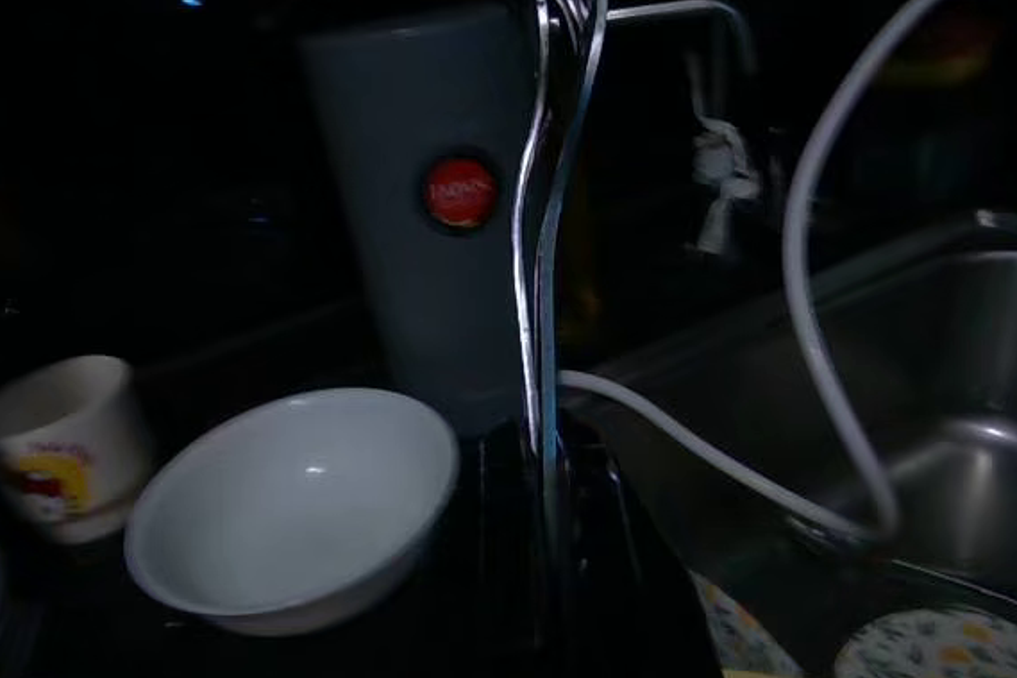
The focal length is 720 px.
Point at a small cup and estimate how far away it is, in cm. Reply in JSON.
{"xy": [61, 437], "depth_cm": 36.1}
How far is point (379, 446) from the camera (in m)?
0.38
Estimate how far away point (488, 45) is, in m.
0.35
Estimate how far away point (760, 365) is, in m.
0.52
